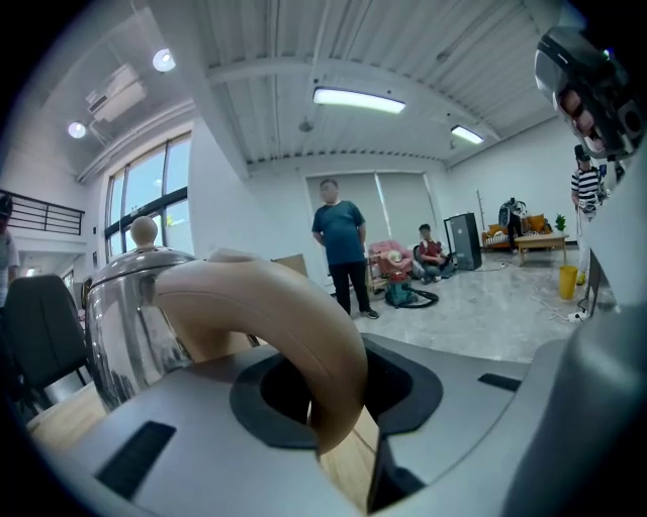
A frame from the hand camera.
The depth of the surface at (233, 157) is 6 feet.
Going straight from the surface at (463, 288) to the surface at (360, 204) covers 9 feet.
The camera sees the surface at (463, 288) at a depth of 6 feet.
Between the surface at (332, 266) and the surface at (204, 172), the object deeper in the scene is the surface at (204, 172).
